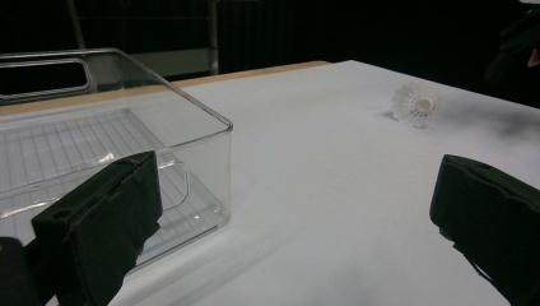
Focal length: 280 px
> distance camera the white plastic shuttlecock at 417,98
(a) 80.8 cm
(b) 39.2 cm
b
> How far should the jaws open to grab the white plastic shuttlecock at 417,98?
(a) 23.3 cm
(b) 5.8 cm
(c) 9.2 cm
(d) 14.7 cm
b
